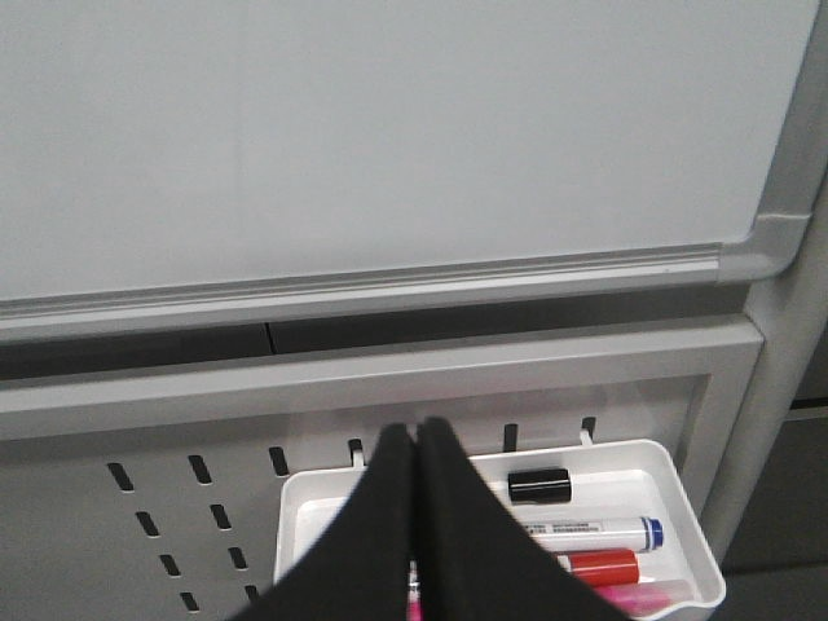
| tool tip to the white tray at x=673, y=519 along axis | 18.6 cm. |
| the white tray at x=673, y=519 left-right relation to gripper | Right. |
